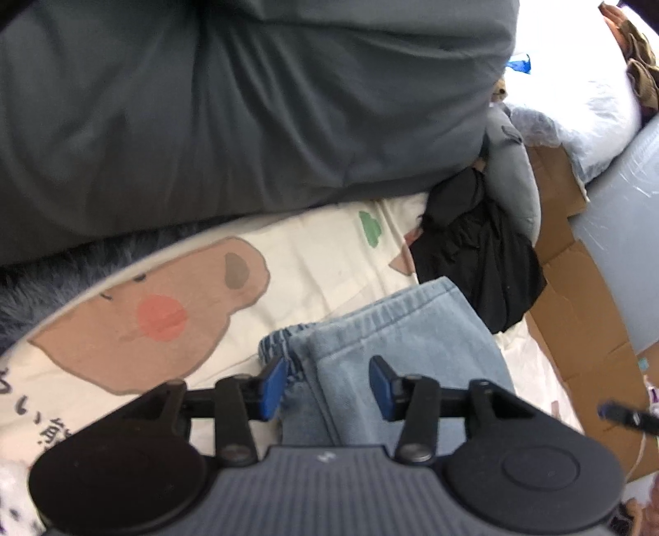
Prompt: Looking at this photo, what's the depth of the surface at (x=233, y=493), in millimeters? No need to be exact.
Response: 45

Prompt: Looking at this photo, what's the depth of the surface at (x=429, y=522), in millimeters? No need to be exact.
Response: 37

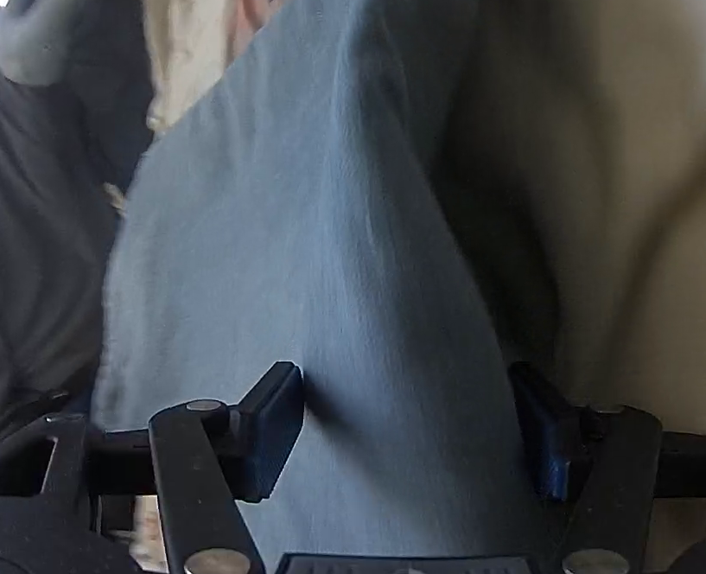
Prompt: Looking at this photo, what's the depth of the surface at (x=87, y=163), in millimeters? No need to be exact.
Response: 836

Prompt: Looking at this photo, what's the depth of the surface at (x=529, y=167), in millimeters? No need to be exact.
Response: 159

